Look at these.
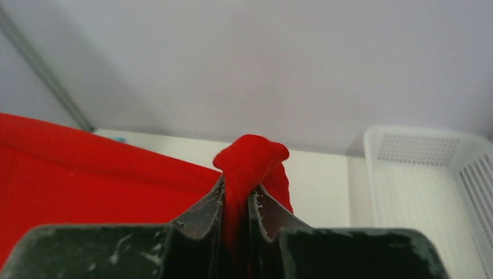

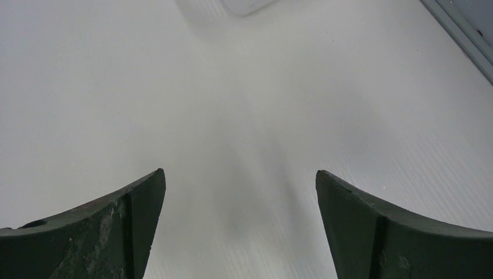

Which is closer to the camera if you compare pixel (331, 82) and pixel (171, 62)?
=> pixel (331, 82)
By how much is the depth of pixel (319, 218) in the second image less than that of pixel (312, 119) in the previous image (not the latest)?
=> 0.432 m
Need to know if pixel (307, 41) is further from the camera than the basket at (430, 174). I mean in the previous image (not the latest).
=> no
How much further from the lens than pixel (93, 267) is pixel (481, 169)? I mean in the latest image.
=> 0.138 m
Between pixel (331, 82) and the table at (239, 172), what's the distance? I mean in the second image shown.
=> 0.132 m
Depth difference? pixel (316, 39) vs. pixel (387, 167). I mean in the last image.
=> 0.045 m
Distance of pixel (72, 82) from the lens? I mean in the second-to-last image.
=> 0.788 m
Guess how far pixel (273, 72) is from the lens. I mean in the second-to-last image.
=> 0.588 m
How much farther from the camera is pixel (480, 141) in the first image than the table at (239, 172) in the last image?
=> 0.311 m
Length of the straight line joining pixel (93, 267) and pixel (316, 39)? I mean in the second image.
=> 0.278 m
